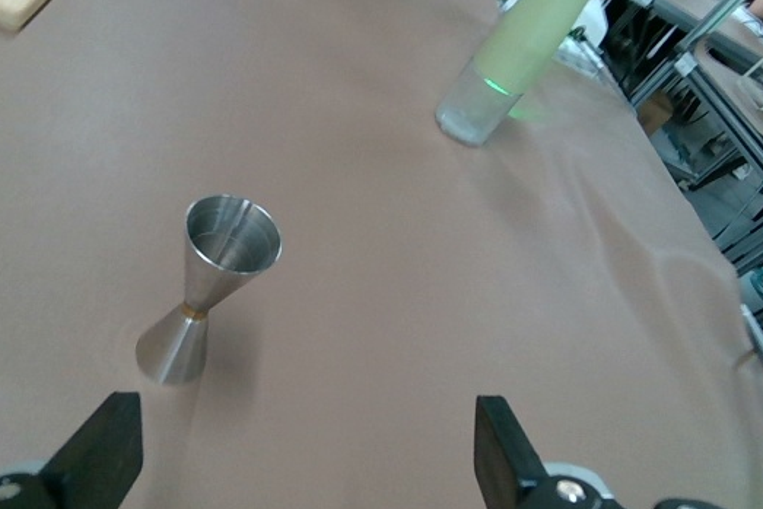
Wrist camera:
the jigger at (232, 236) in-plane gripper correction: 1.9 inches left, 1.1 inches up.
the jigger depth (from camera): 11.3 inches.
